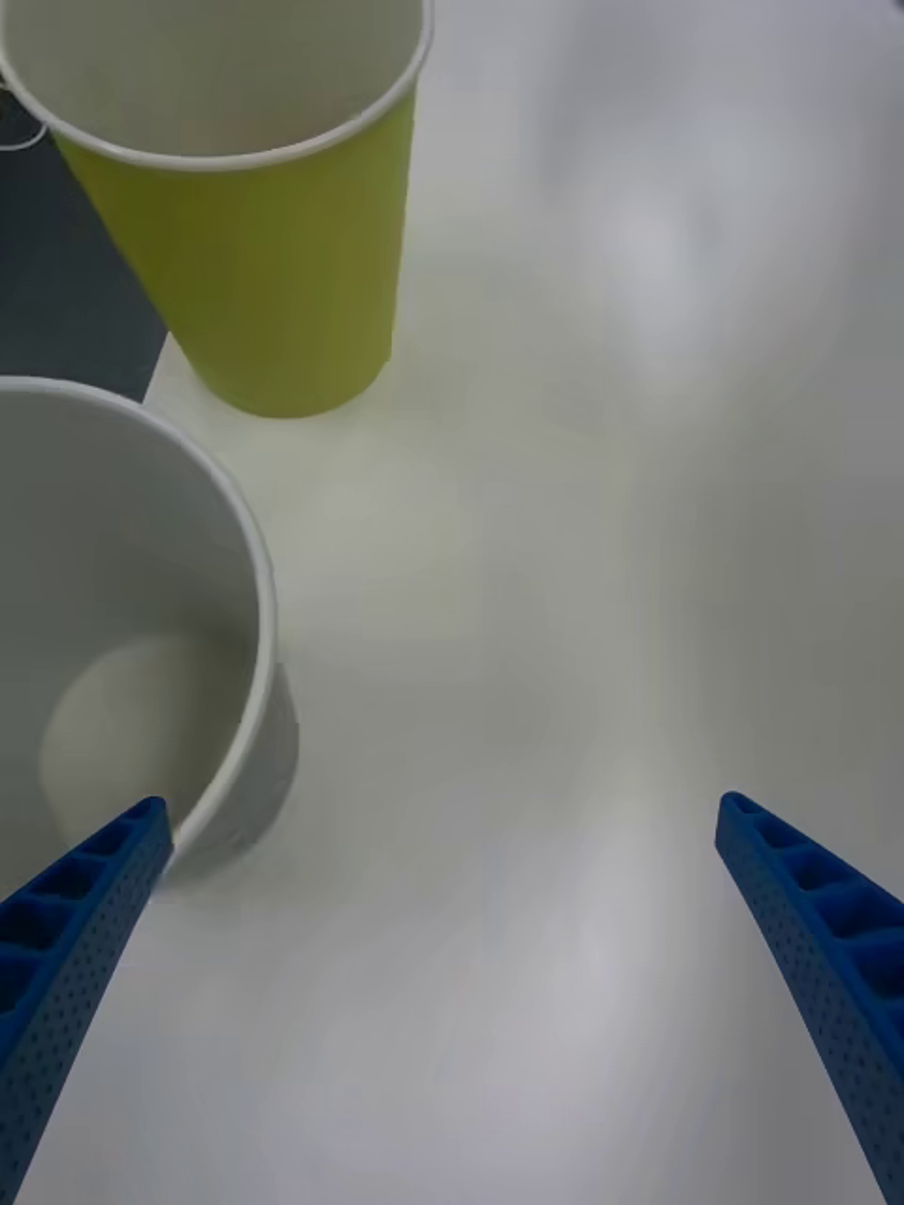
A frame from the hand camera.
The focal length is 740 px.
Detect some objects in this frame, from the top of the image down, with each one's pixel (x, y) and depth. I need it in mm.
- yellow-green paper cup: [247, 159]; 317 mm
- white paper cup: [138, 622]; 464 mm

